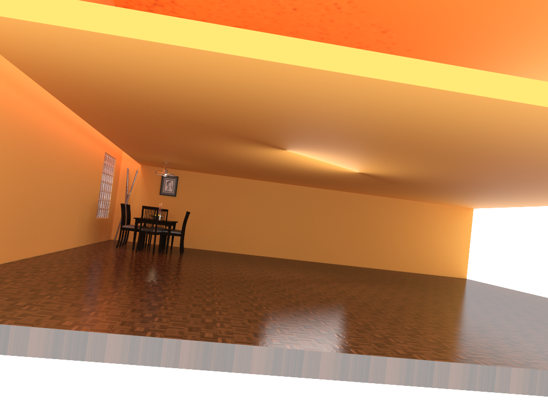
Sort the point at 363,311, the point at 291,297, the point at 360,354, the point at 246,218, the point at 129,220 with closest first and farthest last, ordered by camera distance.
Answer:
1. the point at 360,354
2. the point at 363,311
3. the point at 291,297
4. the point at 129,220
5. the point at 246,218

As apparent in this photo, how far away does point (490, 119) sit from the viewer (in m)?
3.58

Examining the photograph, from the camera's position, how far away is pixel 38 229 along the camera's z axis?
19.2 feet

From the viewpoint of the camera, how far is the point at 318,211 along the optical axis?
36.3ft

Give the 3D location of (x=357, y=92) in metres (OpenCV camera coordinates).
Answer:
(0.58, -0.79, 3.31)

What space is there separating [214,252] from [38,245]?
186 inches

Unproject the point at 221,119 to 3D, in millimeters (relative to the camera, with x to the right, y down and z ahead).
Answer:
(-524, -859, 4718)

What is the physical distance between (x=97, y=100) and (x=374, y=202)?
790 centimetres

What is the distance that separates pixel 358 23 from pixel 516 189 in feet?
11.9

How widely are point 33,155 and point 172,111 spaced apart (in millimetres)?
1930

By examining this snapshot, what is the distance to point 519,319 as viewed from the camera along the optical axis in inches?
210

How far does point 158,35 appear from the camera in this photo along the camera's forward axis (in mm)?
2797

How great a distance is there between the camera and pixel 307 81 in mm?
3199

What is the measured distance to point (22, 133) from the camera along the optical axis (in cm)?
501

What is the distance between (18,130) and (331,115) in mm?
3250

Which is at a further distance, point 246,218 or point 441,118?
point 246,218

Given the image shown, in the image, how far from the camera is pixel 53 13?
272 cm

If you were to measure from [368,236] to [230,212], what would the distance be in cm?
331

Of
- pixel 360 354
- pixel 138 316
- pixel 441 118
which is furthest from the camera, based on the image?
pixel 441 118

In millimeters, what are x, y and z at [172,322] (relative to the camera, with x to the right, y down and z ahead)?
(-679, 783, 3162)

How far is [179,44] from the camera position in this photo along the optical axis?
2.81 m

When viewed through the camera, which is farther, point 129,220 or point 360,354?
point 129,220

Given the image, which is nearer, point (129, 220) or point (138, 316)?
point (138, 316)
